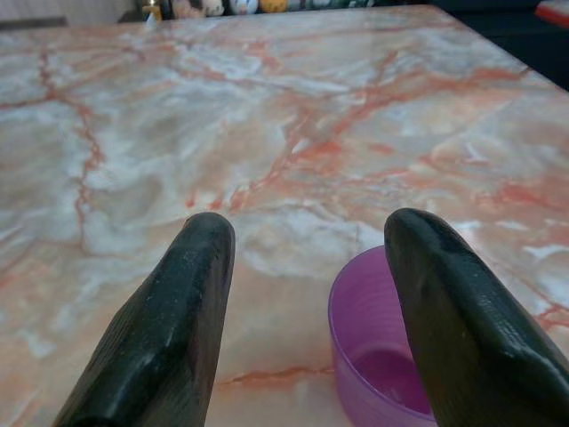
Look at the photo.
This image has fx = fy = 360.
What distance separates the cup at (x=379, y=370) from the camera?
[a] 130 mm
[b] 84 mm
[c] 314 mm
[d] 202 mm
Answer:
d
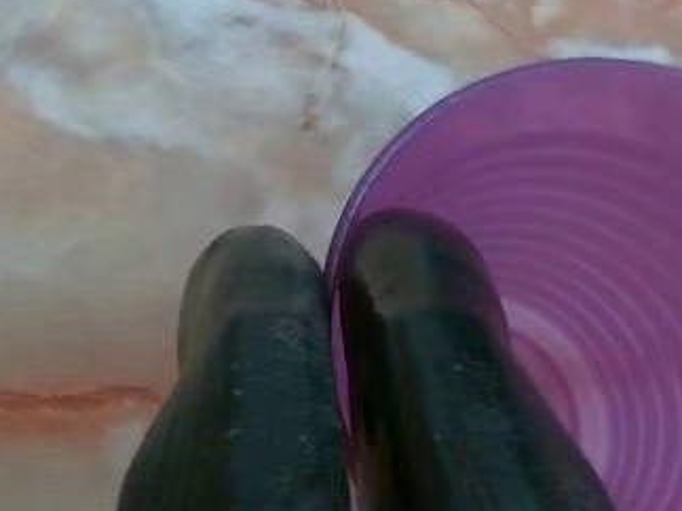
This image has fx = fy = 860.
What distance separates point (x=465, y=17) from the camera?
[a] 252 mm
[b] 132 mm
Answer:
a
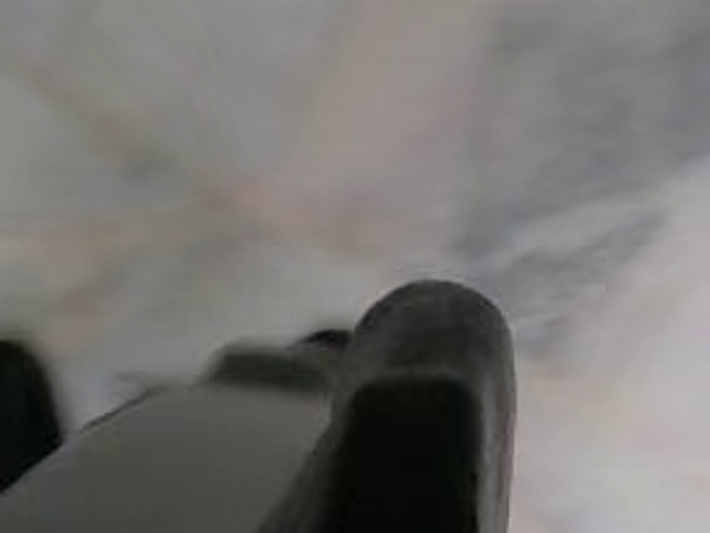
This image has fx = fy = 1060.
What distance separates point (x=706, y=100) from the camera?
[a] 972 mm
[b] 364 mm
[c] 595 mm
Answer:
c
